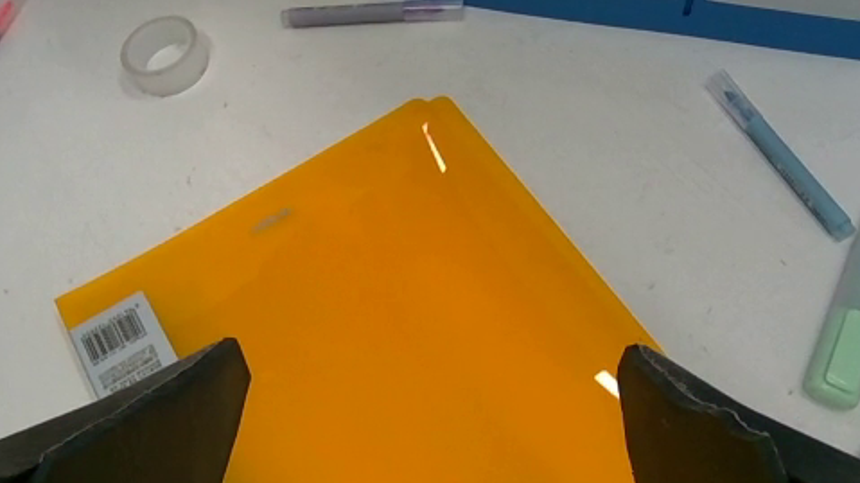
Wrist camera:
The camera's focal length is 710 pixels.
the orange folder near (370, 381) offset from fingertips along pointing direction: 10.1 centimetres
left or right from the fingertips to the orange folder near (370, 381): left
